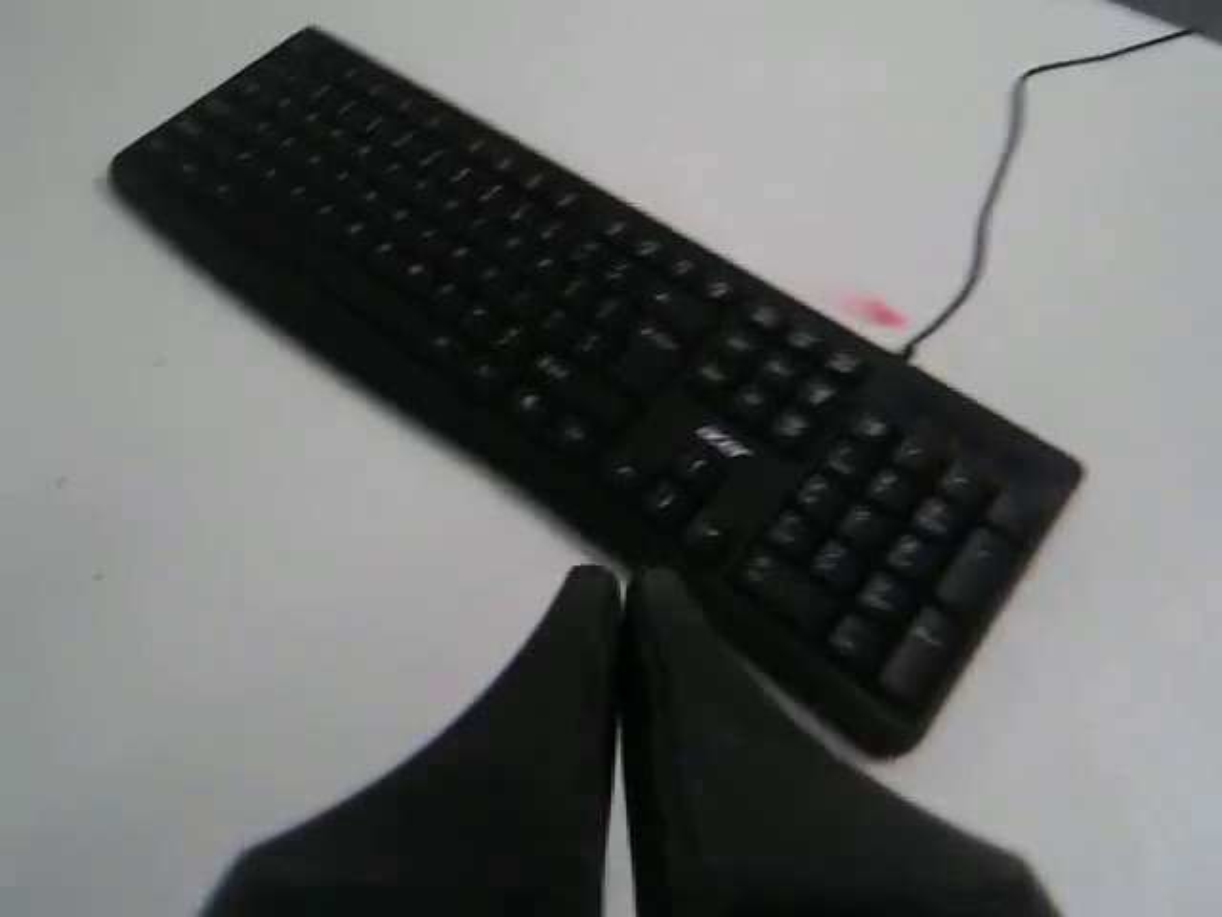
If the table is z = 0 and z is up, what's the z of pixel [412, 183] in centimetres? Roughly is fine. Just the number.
2
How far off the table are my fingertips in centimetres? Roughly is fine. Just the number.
22
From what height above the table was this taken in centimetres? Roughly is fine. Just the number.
34
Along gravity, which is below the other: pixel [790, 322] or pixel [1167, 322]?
pixel [1167, 322]
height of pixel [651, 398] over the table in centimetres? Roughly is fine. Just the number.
2
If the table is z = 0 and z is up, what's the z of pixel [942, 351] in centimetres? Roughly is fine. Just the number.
0
